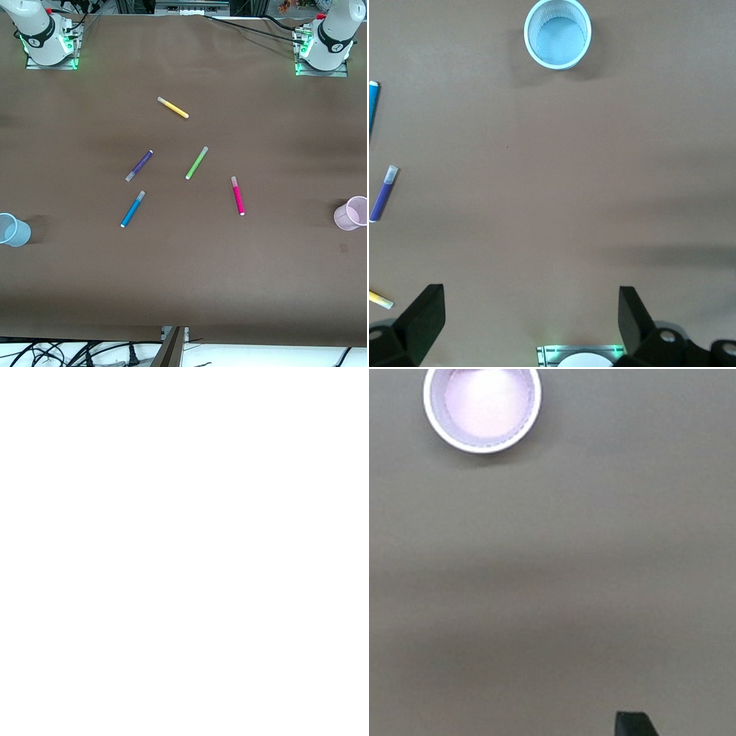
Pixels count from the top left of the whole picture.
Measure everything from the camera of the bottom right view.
What's the distance to the surface at (590, 495) from the camera position? Measure in inches.
~23.0 inches

How far does the pink cup at pixel (484, 393) lie from the point of view of this shot? Measure in inches.
~21.8 inches

Estimate how far from the lens the surface at (390, 595) is. Measure in inches.
~23.2 inches

Measure how far the pink cup at pixel (484, 393) and the surface at (540, 501) are from each other. Measure in inches.
~4.4 inches

Find the distance between the surface at (555, 630) and the camera. Measure in inches.
~24.0 inches

Guess how far the surface at (611, 611) is from the lens. Measure in inches.
~24.0 inches

